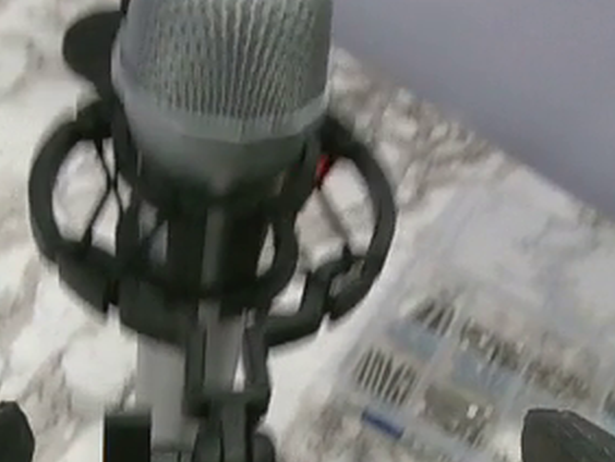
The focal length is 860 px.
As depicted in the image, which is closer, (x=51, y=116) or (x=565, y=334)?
(x=565, y=334)

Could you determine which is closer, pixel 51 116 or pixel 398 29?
pixel 51 116

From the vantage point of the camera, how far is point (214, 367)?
7.47 inches

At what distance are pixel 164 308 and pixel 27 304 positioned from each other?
0.379 m

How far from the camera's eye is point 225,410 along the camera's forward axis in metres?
0.173

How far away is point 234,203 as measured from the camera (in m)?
0.200

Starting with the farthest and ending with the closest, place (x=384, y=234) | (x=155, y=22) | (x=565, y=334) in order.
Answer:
(x=565, y=334) > (x=384, y=234) > (x=155, y=22)

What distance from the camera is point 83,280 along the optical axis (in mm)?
195

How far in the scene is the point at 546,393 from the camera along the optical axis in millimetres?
559

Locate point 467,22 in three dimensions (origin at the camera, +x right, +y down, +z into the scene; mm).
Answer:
(138, -178, 759)

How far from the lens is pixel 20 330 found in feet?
1.732

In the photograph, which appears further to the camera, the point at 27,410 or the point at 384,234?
the point at 27,410

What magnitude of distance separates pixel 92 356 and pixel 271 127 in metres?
0.373

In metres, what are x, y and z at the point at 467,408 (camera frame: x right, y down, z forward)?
(0.103, 0.114, 0.540)

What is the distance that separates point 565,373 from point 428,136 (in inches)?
10.01

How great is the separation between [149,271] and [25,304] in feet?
1.219

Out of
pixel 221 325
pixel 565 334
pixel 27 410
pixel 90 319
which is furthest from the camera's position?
pixel 565 334

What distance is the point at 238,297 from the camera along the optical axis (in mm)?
208

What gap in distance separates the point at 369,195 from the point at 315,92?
2.11 inches

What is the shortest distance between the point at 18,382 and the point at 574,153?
0.499m

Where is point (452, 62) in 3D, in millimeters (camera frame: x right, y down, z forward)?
(130, -150, 785)

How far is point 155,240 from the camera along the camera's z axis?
0.666 feet

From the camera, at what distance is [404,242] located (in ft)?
2.118
